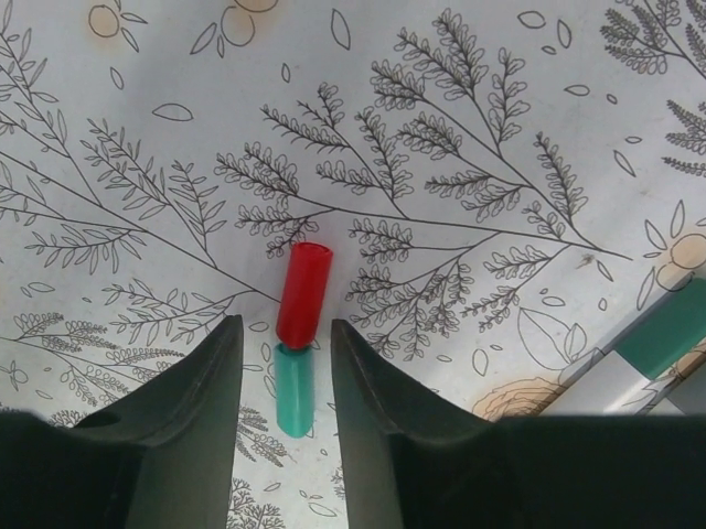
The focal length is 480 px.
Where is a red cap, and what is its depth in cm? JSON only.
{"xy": [312, 256], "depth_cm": 13.8}
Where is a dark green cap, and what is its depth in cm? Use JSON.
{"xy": [698, 308], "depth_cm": 13.0}
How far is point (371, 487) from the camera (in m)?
0.08
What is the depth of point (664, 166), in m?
0.12
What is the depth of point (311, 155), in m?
0.13
